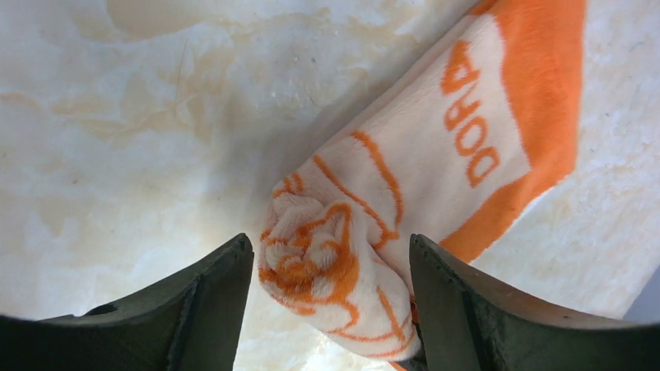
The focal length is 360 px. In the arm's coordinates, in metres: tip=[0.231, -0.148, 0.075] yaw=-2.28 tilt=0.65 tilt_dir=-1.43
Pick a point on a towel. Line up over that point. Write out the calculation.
Towel: at (441, 162)
Where the gripper would land: (319, 232)
Error right in the picture ≈ 0.100 m
Error up in the picture ≈ 0.011 m
Picture right, in the arm's axes = (cos(yaw), sin(yaw)) = (cos(-2.28), sin(-2.28)) = (-0.651, -0.759)
Picture up, in the arm's axes = (-sin(yaw), cos(yaw)) = (0.759, -0.651)
Move = error right · picture right + error up · picture up = 0.100 · (-0.651, -0.759) + 0.011 · (0.759, -0.651) = (-0.057, -0.083) m
New position = tip + move = (0.231, -0.148) + (-0.057, -0.083) = (0.174, -0.231) m
Length of the move = √((-0.057)² + (-0.083)²) = 0.101 m
Lined up already (within 0.02 m)? 0.101 ≥ 0.02, so no
